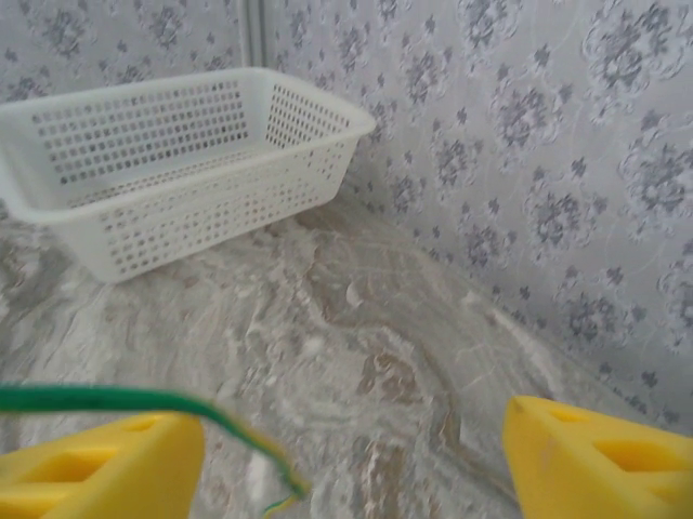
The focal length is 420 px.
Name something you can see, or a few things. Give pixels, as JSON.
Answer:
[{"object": "green wire", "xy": [130, 400]}]

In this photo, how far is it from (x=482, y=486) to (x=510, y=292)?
0.194m

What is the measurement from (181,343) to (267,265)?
0.386 ft

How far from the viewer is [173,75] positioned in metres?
0.578

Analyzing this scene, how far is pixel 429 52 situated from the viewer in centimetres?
39.0

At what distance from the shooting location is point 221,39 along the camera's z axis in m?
0.590

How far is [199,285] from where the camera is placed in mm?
400

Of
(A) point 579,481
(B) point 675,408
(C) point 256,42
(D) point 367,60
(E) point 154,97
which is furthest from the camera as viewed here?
(C) point 256,42

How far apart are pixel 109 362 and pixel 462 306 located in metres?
0.305

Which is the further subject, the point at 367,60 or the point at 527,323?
the point at 367,60

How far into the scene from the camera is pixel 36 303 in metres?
0.371

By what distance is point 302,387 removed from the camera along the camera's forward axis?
1.050 ft

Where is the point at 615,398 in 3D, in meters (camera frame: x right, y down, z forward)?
(0.210, 0.109, 0.328)

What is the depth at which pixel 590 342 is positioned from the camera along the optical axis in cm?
35.6

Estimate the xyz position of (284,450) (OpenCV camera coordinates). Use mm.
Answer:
(-43, 128, 282)

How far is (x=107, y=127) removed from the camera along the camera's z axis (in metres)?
0.500

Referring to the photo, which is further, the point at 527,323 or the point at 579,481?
the point at 527,323

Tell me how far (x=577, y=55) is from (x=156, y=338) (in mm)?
383
